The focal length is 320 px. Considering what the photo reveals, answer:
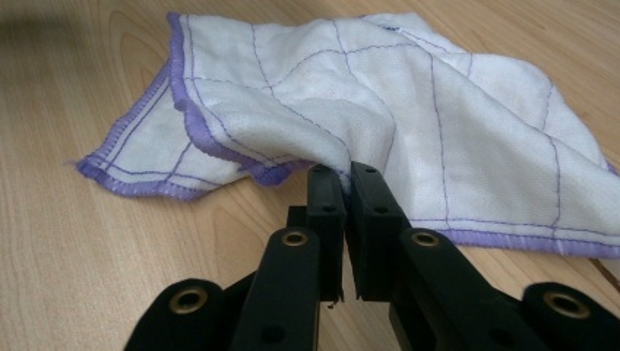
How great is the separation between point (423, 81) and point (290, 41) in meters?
0.08

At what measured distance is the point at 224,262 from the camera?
0.14 metres

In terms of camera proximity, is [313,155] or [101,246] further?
[101,246]

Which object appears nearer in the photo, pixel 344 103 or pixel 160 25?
pixel 344 103

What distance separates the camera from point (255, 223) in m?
0.15

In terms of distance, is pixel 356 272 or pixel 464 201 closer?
pixel 356 272

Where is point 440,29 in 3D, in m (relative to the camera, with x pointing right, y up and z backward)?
(0.100, 0.111, -0.238)

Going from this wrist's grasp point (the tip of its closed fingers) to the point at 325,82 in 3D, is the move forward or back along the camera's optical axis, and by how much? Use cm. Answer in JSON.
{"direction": "forward", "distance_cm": 3.8}

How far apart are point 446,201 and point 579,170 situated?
0.156 ft

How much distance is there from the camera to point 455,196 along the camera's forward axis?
141 millimetres

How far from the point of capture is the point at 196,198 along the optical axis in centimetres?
15.0

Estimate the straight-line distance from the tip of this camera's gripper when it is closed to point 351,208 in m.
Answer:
0.02

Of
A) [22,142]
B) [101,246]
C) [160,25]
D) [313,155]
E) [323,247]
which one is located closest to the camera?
[323,247]

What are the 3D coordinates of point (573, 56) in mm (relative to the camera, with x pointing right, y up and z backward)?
(196, 89, -232)

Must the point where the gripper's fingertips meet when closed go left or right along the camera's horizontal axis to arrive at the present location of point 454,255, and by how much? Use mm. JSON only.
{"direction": "right", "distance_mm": 21}

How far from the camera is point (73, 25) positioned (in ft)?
0.69

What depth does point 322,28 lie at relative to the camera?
171 mm

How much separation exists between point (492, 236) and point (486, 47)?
161mm

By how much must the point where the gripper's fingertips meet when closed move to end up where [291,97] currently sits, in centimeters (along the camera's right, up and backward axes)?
(-1.7, 4.6, -3.7)

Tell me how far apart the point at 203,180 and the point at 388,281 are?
4.02 inches

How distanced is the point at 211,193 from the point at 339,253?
3.64 inches

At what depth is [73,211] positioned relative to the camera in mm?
142

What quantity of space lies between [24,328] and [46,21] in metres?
0.20

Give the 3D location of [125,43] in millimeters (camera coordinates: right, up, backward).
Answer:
(-119, 87, -204)

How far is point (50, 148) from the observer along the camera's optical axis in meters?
0.16

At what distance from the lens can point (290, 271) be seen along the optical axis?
6.1 centimetres

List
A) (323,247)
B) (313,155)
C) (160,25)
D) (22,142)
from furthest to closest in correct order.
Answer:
(160,25)
(22,142)
(313,155)
(323,247)
